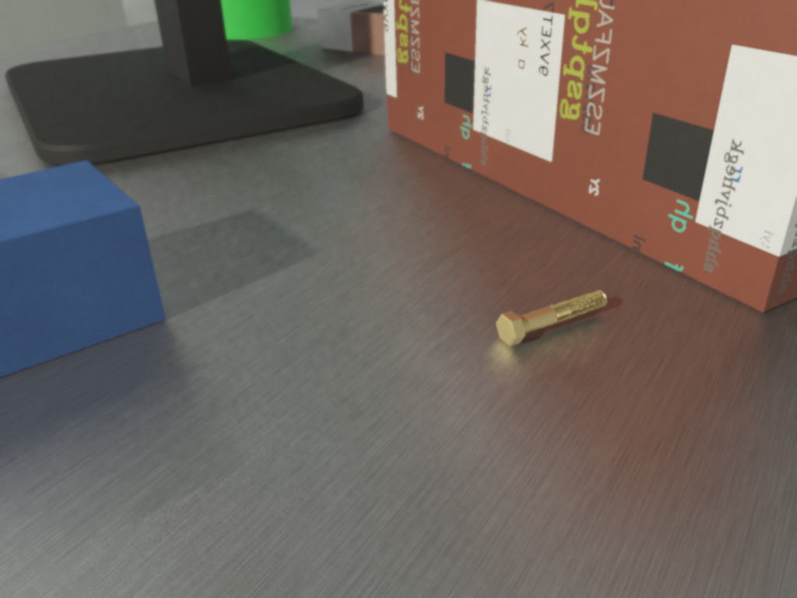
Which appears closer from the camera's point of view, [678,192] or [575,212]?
[678,192]

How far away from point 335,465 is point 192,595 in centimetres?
3.9

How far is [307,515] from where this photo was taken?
13.8 centimetres

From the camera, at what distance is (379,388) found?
172 millimetres

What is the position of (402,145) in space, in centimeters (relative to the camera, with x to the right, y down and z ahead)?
(0.2, -7.3, 33.4)

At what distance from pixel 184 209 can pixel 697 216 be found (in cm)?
18.4

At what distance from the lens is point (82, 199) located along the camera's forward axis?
0.19 m

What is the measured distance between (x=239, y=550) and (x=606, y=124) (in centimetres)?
17.2

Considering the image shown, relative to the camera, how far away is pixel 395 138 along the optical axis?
0.34 metres

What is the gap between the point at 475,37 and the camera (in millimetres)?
273

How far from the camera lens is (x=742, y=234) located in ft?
0.64

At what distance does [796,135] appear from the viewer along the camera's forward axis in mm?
174

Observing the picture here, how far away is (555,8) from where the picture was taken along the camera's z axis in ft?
0.76

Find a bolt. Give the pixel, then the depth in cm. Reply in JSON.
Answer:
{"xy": [546, 317], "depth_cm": 18.8}

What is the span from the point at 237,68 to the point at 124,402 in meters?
0.33

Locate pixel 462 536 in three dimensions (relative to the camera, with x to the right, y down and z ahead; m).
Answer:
(0.012, 0.045, 0.132)

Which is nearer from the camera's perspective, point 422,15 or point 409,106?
point 422,15
